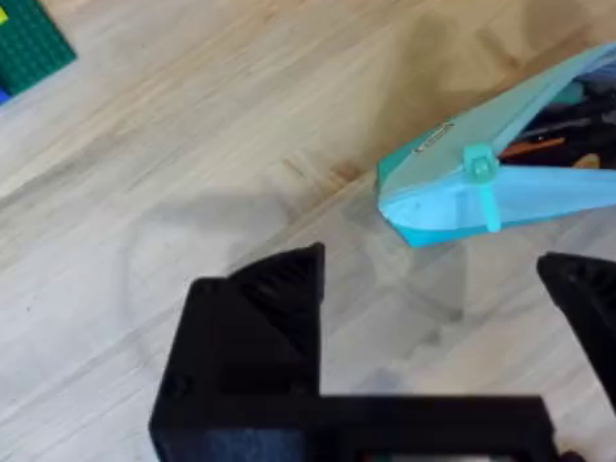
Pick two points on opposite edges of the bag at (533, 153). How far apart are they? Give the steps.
Physical size ≈ 10.0 cm
Endpoints: (512, 89), (555, 216)
Size in pixels = √((555 - 512)² + (216 - 89)²) = 134 px
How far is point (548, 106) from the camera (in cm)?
37.4
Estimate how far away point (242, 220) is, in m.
0.38
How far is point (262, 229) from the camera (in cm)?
37.6
